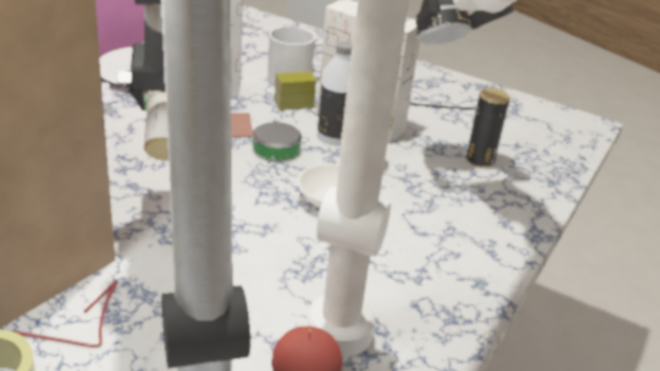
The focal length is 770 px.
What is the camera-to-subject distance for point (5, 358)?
866mm

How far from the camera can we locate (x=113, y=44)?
5.425 ft

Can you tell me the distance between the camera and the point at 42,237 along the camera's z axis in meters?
0.920

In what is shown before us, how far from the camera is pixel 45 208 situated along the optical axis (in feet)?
2.971

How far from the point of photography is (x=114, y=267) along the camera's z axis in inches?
40.72

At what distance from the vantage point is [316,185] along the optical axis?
1230 millimetres

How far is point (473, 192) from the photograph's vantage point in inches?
50.05

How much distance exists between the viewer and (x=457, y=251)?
1133 millimetres
